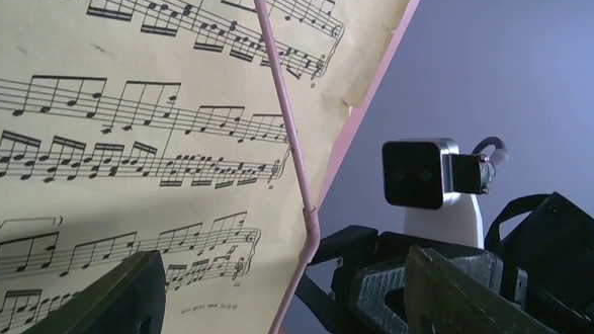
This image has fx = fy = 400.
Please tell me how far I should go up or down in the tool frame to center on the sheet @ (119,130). 0.023 m up.
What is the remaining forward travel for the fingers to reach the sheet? About 0.031 m.
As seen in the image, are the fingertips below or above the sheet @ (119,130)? Below.
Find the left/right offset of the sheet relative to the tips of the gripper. 0.047 m left.
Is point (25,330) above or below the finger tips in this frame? Below.
